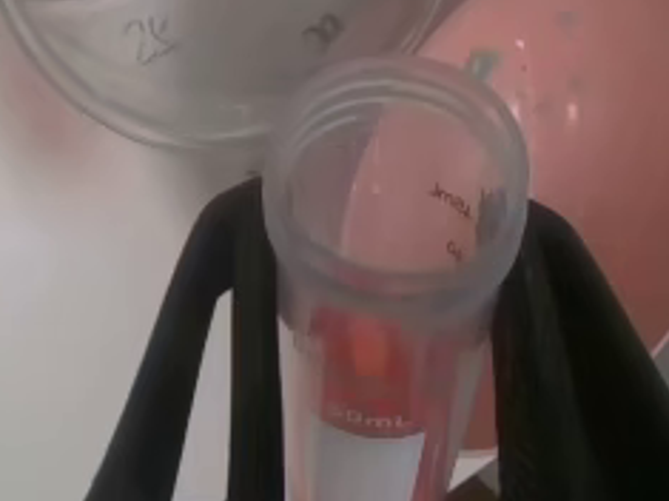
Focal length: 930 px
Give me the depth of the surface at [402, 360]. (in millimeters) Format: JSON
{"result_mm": 114}
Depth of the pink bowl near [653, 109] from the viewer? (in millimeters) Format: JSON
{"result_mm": 296}
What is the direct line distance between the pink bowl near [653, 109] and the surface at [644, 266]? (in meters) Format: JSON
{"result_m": 0.051}
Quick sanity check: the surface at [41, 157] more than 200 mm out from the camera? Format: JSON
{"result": true}
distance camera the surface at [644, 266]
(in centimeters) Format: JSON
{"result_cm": 30.6}
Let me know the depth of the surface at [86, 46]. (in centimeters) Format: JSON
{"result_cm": 23.8}
